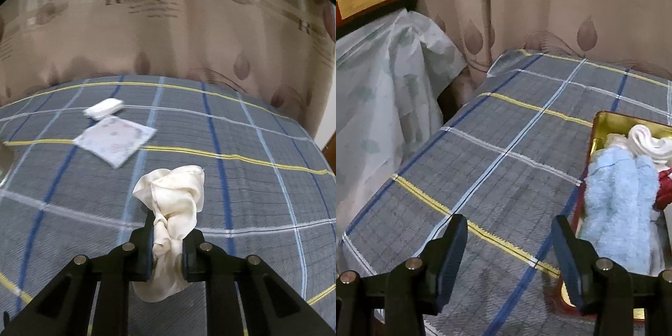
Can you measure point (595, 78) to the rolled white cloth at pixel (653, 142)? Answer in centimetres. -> Measured in 3D, the distance from point (595, 78) to the rolled white cloth at pixel (653, 142) is 26.0 centimeters.
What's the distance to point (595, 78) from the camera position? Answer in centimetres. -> The distance between the lens and point (595, 78) is 41.5 centimeters.
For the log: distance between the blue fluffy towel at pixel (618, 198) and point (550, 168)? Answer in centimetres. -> distance from the blue fluffy towel at pixel (618, 198) to point (550, 168) is roughly 12.1 centimeters
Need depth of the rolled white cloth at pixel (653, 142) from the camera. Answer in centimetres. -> The rolled white cloth at pixel (653, 142) lies at roughly 20.8 centimeters from the camera.
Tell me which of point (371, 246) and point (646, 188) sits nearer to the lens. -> Of point (371, 246) and point (646, 188), the one in front from the camera's view is point (646, 188).
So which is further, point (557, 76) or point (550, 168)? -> In terms of distance to the camera, between point (557, 76) and point (550, 168) the larger belongs to point (557, 76).
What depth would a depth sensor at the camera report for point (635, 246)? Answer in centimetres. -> Relative to the camera, point (635, 246) sits at a depth of 14.3 centimeters.
